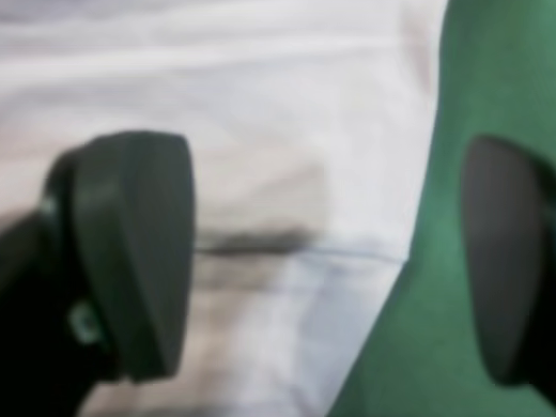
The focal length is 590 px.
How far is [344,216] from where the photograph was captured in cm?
15.3

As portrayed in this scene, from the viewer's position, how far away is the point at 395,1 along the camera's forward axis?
0.142 meters

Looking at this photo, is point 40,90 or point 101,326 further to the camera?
point 40,90

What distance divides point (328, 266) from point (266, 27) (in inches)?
2.45

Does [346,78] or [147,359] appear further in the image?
[346,78]

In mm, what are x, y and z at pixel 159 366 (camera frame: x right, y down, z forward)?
(-18, 25, 94)

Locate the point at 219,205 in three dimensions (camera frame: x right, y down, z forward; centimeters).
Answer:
(-1.4, -0.1, 15.1)

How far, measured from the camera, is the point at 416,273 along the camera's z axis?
0.519 feet

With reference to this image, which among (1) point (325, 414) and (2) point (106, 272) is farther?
(1) point (325, 414)

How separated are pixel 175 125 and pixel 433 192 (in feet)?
0.228

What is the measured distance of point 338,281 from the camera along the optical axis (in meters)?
0.155

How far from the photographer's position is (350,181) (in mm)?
152

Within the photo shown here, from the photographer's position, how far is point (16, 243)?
8.7cm

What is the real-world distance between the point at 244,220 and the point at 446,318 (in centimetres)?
6.3

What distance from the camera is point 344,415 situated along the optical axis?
0.164 m

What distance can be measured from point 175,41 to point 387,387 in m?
0.108

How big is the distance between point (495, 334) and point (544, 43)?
0.305ft

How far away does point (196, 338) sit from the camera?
0.156m

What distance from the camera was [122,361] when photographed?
9.2cm

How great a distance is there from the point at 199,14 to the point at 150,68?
0.018m

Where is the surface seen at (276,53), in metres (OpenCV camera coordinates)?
(0.000, -0.038, 0.145)
